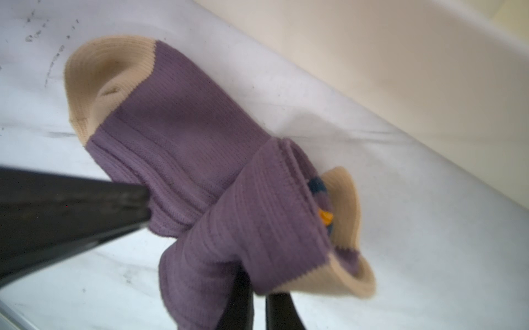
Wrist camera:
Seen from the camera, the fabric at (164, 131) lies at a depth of 10 cm.
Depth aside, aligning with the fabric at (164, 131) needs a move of 5 cm left and 5 cm up.
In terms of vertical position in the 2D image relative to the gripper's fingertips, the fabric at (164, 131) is further up.
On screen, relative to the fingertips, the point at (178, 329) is lower.
